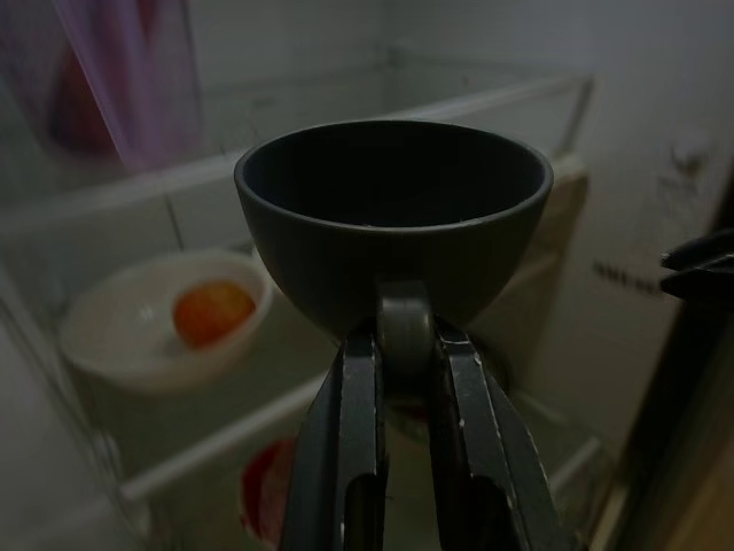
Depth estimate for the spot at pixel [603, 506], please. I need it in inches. 23.9 in
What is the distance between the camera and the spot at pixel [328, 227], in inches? 4.3 in
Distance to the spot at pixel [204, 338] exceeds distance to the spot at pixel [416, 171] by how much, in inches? 6.3 in
